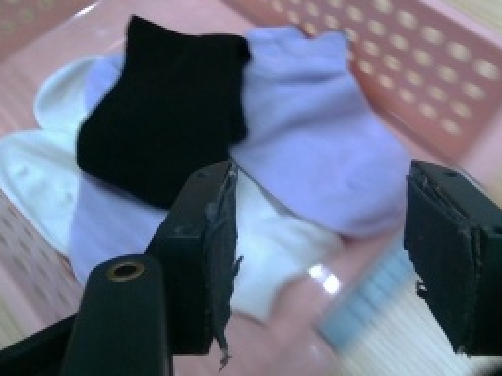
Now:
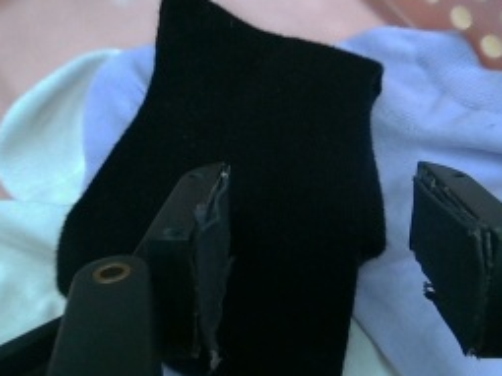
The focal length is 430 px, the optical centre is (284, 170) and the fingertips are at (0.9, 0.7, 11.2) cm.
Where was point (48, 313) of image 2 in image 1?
[68, 199]
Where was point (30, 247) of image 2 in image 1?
[57, 156]
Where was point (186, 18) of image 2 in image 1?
[141, 33]
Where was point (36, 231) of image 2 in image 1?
[62, 145]
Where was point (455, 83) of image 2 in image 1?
[292, 49]
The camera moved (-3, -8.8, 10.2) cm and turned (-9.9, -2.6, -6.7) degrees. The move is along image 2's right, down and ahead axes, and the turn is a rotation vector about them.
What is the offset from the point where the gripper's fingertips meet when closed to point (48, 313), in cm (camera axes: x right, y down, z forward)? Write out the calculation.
In image 1: (68, 199)
Lens distortion: small
Corrected for the turn = (68, 199) rotated by (9.9, 2.6, 6.7) degrees = (93, 101)
Disparity in y = 101 - 313 = -212 px
Pixels from centre = 101 - 170 = -69 px
Depth = (focal length * move down - pixels from centre * move ahead) / disparity = (430 * (-8.8) - (-69) * 10.2) / (-212) = (-3784 - (-703.8)) / (-212) = -3080.2 / (-212) = 14.5 cm
Right of the camera: about -8.1 cm
Down from the camera: about 4.9 cm
Offset = (right, down, depth) - fingertips = (-8.1, 4.9, 14.5) - (0.9, 0.7, 11.2) = (-9.0, 4.2, 3.3) cm
Between the fingers? no
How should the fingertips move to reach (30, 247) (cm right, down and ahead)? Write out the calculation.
In image 1: (57, 156)
Lens distortion: small
Corrected for the turn = (57, 156) rotated by (9.9, 2.6, 6.7) degrees = (83, 56)
Disparity in y = 56 - 247 = -191 px
Pixels from centre = 56 - 170 = -114 px
Depth = (focal length * move down - pixels from centre * move ahead) / disparity = (430 * (-8.8) - (-114) * 10.2) / (-191) = (-3784 - (-1162.8)) / (-191) = -2621.2 / (-191) = 13.7 cm
Right of the camera = (x - centre x) * depth / focal length = (30 - 284) * 13.7 / 430 = -8.1 cm
Down from the camera = (y - centre y) * depth / focal length = (247 - 170) * 13.7 / 430 = 2.5 cm
Offset = (right, down, depth) - fingertips = (-8.1, 2.5, 13.7) - (0.9, 0.7, 11.2) = (-9.0, 1.8, 2.5) cm
Between the fingers? no
